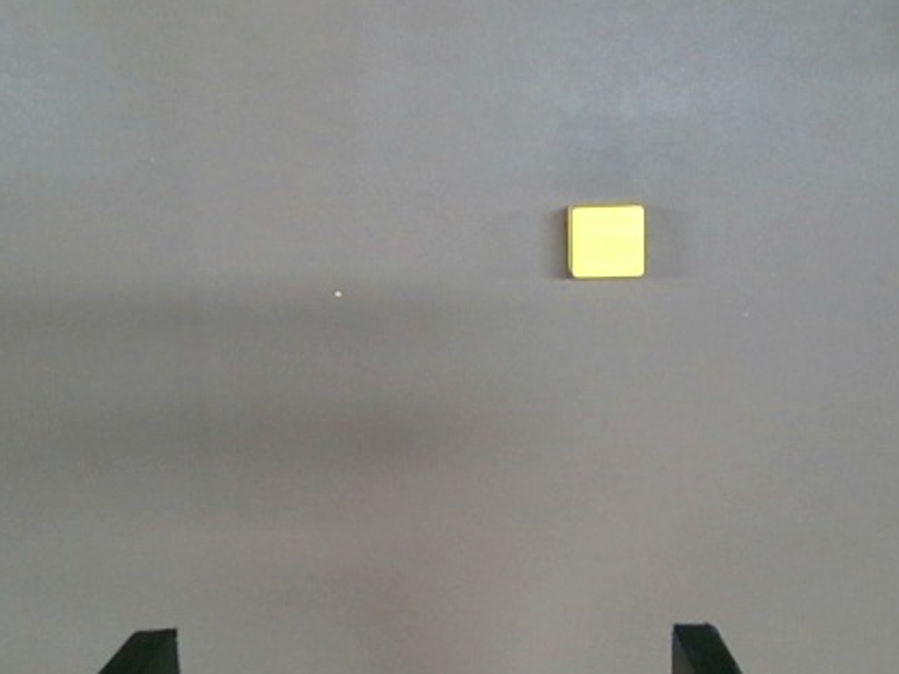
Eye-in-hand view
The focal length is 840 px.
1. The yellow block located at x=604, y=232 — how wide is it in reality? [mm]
Probably around 52 mm.
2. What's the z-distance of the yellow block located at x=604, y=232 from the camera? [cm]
That's 58.3 cm.
